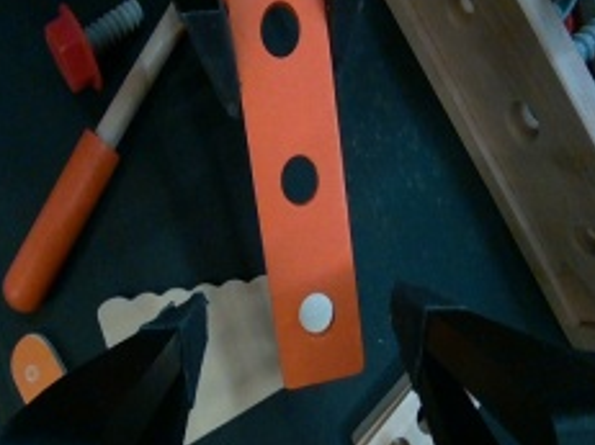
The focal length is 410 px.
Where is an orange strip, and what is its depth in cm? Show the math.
Position in the image: (289, 111)
Endpoints: (253, 168), (342, 157)
Apparent size = sqrt((342 - 253)**2 + (168 - 157)**2) = 90 px
Actual size ~ 3.1 cm
Distance = focal length * actual size / apparent size = 410 * 3.1 / 90 = 14.1 cm
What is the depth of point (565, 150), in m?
0.17
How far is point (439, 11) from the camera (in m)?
0.20
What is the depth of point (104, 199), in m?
0.21
